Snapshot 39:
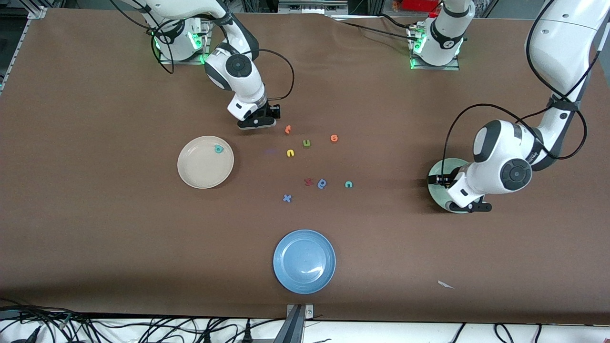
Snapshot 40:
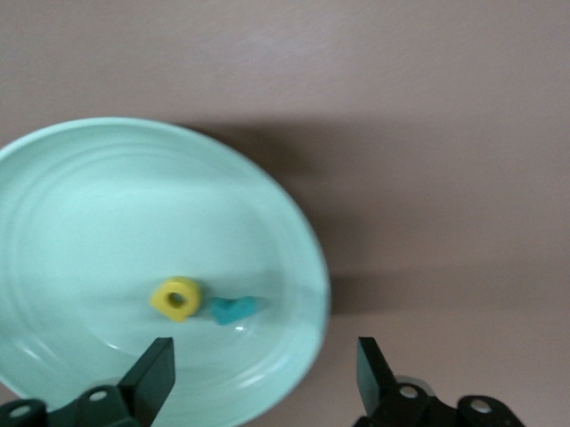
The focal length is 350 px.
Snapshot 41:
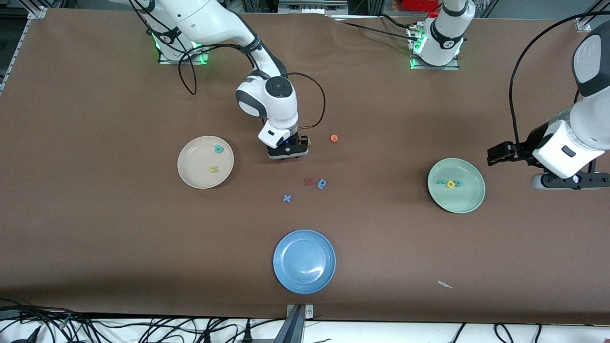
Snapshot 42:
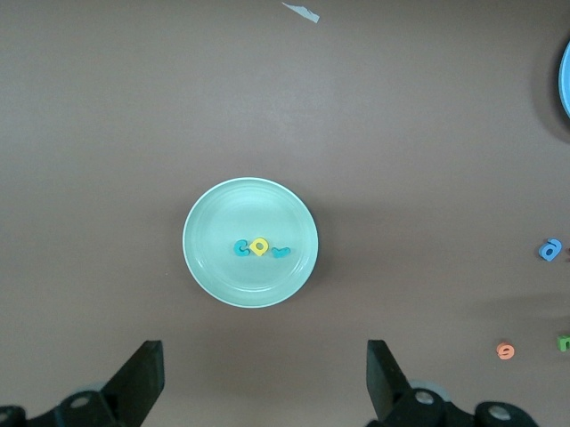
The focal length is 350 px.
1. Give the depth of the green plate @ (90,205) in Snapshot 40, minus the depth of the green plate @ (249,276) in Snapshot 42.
-348 mm
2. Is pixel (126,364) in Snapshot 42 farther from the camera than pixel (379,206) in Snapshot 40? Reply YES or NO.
NO
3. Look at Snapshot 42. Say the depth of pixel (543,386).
Roughly 576 mm
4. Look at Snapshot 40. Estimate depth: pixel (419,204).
Roughly 197 mm
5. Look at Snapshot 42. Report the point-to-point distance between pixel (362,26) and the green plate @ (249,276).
Roughly 395 mm
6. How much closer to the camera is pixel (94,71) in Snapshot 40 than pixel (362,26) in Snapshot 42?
306 mm
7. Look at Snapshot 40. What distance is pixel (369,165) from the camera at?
Roughly 189 mm
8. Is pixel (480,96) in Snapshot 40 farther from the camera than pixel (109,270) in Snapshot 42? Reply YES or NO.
NO
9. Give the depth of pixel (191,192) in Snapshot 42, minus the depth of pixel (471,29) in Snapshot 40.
349 mm
